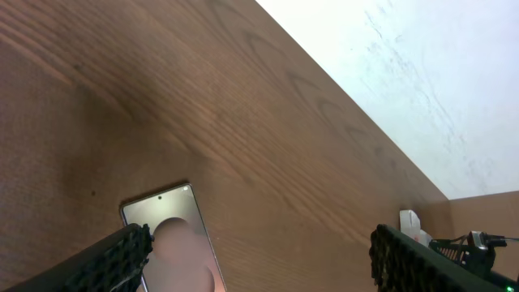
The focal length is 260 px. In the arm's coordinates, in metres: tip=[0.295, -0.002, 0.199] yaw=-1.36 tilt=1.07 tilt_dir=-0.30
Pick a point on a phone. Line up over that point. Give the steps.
Phone: pixel (181, 268)
Spot straight below the gripper: (106, 251)
Gap right in the picture ≈ 0.072 m
Gap up in the picture ≈ -0.014 m
Picture right, in the arm's axes = (cos(yaw), sin(yaw)) = (cos(-1.36), sin(-1.36)) = (0.209, -0.978)
Picture up, in the arm's axes = (-sin(yaw), cos(yaw)) = (0.978, 0.209)
Move = gap right × picture right + gap up × picture up = 0.072 × (0.209, -0.978) + (-0.014) × (0.978, 0.209) = (0.001, -0.073) m
New position = tip + move = (0.295, -0.002) + (0.001, -0.073) = (0.296, -0.075) m
Length of the move = √(0.001² + (-0.073)²) = 0.073 m
Lined up before moving (within 0.02 m)? 0.073 ≥ 0.02, so no
